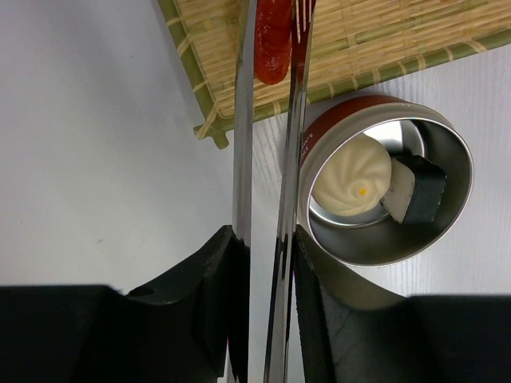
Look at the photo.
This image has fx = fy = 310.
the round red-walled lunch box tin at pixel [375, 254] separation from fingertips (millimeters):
122
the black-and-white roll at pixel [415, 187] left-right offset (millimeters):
right 101
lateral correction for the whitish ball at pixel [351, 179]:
right
